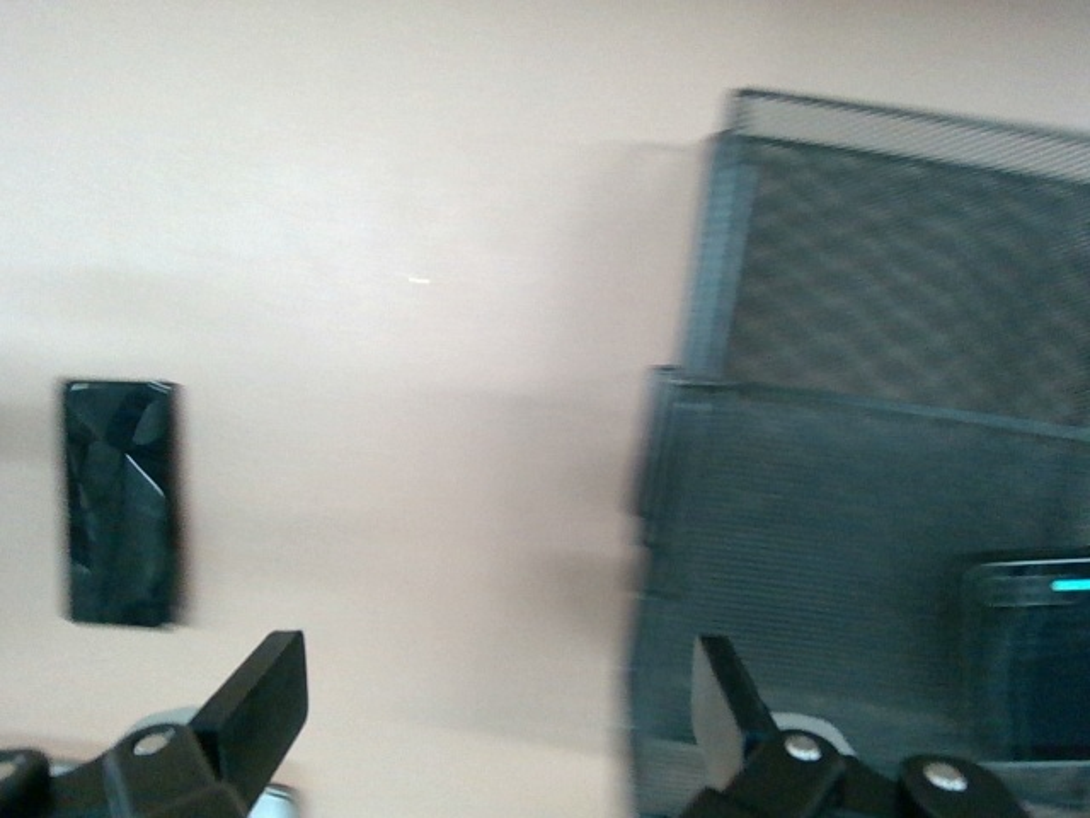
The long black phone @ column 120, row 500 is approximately 0.072 m in width.
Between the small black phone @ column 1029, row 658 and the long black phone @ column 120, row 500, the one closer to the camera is the small black phone.
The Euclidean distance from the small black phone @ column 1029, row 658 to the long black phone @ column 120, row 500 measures 0.486 m.
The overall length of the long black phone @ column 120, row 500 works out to 0.158 m.
